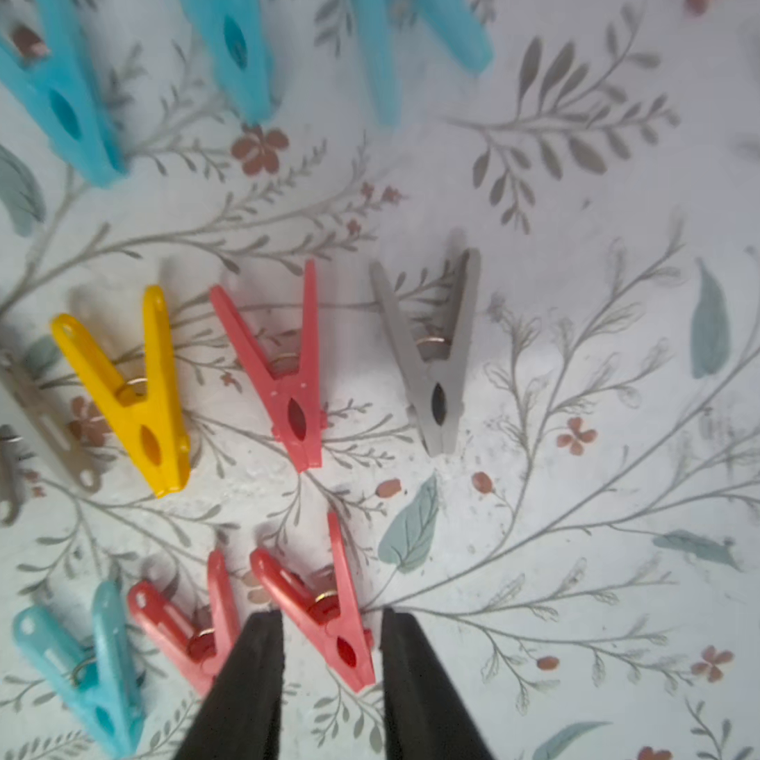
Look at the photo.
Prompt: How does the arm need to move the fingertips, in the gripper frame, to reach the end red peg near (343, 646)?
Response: Right: 4 millimeters; down: 54 millimeters; forward: 37 millimeters.

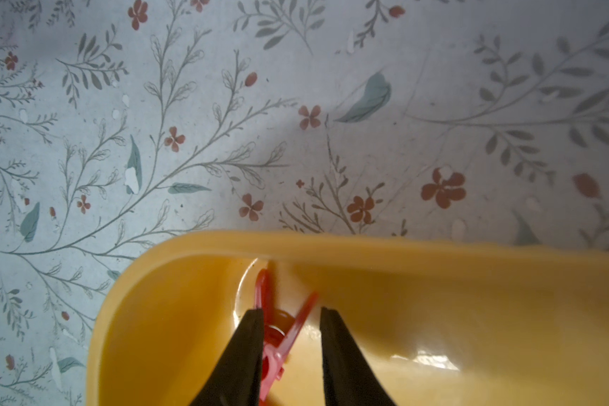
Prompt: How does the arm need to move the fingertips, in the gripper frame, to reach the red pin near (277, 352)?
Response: Left: 7 millimeters; down: 31 millimeters; forward: 8 millimeters.

